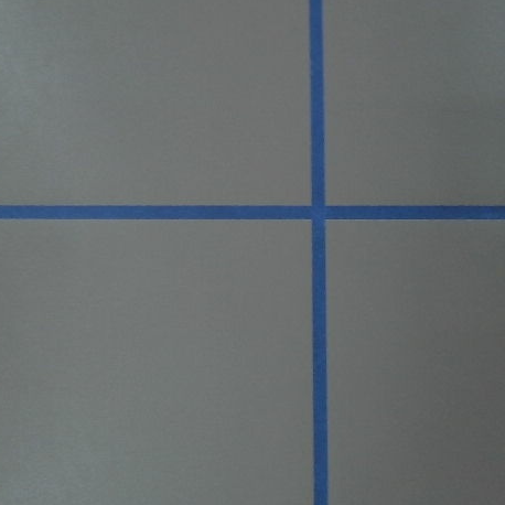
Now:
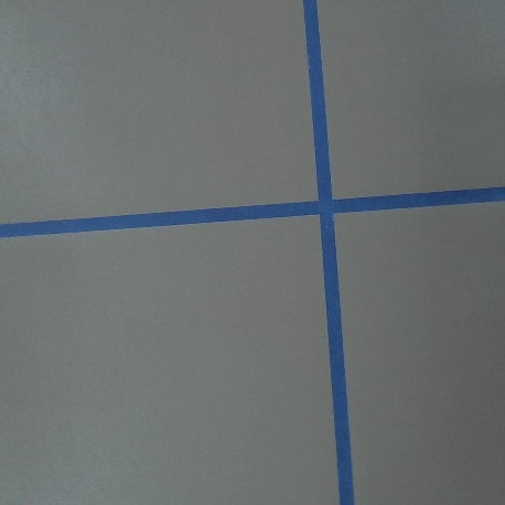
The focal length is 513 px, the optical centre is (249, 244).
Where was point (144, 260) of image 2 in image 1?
[136, 252]
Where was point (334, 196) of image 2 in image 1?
[327, 203]
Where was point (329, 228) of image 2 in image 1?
[320, 234]
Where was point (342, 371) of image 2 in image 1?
[322, 374]
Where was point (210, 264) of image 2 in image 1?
[200, 260]
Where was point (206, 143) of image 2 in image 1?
[205, 141]
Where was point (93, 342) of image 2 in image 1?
[79, 329]
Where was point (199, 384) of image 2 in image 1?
[181, 377]
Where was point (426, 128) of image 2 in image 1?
[422, 142]
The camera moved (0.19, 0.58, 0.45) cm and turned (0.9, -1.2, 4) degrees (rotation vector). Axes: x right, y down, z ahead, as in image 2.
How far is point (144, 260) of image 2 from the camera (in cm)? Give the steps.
Match in image 1: (136, 252)
Lens distortion: small
With the camera's turn undone = (136, 252) rotated by (-0.9, 1.2, -4) degrees = (148, 267)
Parallax in y = 267 - 260 = 7 px, too small to triangulate
Estimated depth: about 37.3 cm
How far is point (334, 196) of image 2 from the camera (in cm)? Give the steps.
Match in image 1: (327, 203)
Lens distortion: small
With the camera's turn undone = (327, 203) rotated by (-0.9, 1.2, -4) degrees = (335, 205)
Parallax in y = 205 - 196 = 9 px, too small to triangulate
Estimated depth: about 36.6 cm
